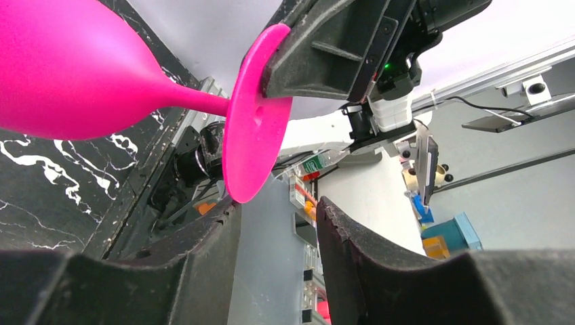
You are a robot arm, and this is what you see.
Q: distance between the spot at x=41, y=247 and the spot at x=564, y=217?
A: 6.10 metres
B: 1.53 metres
C: 3.06 metres
D: 0.77 metres
C: 3.06 metres
What's the distance from my viewpoint to the spot at x=504, y=237?
A: 2.30 metres
B: 3.60 metres
A: 2.30 metres
distance camera the spot at x=561, y=30
A: 0.59 metres
B: 1.19 metres
A: 0.59 metres
distance from camera to the spot at x=564, y=217?
A: 4.43 metres
B: 2.19 metres
B: 2.19 metres
For this image, is the camera closer to the spot at x=41, y=247 or not, when compared with the spot at x=517, y=172?
A: No
B: Yes
B: Yes
Say the depth of the spot at x=158, y=162.
A: 0.23 metres
B: 0.50 metres
C: 2.31 metres
D: 1.07 metres
B: 0.50 metres
Find the real distance, not the image one, between the spot at x=450, y=217 and the spot at x=504, y=237.
A: 0.20 metres
B: 0.41 metres
B: 0.41 metres
